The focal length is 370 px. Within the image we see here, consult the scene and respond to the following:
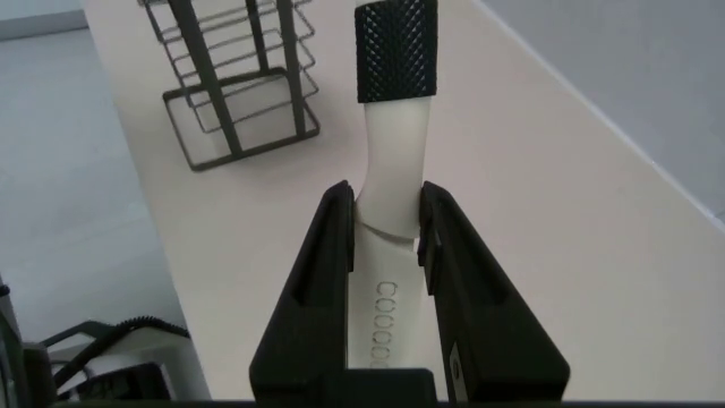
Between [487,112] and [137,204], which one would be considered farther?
[137,204]

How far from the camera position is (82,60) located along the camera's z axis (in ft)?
4.69

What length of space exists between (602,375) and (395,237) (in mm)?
317

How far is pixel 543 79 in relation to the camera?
19.90 inches

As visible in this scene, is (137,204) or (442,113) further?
(137,204)

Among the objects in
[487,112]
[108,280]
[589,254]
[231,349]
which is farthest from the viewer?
[108,280]

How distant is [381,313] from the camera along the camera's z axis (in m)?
0.13

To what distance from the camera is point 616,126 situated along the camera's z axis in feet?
1.61

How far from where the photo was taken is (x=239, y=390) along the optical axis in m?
0.29

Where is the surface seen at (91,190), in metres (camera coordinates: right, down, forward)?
(-0.872, -0.052, 1.183)

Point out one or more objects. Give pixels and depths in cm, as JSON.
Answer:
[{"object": "knife", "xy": [397, 57], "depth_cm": 9.9}]

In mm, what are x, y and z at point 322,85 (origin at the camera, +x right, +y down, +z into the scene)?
(-47, -152, 461)

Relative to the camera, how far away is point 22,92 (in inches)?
53.04

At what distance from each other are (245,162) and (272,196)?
52 millimetres

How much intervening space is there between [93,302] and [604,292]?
47.60 inches

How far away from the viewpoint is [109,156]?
4.070 feet

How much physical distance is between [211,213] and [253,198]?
42 millimetres

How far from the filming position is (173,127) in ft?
1.33
